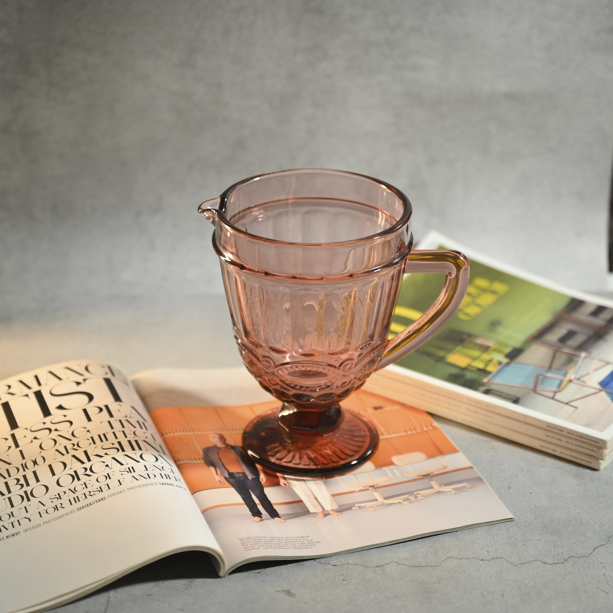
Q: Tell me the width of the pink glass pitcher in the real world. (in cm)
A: 12.9
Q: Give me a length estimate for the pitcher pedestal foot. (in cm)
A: 8.1
